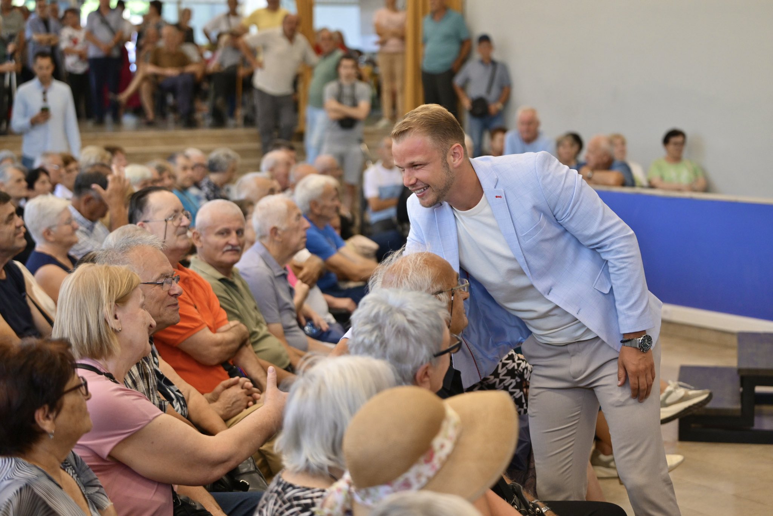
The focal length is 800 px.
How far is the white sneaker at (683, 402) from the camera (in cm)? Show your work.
Opposite edges: (660, 414), (712, 393)
Real size across the line of sight ≈ 26.8 cm
Size in the image = √((712 - 660)² + (414 - 393)²) = 56 px
Depth = focal length × real size / size in the image = 800 × 26.8 / 56 = 382.9 cm
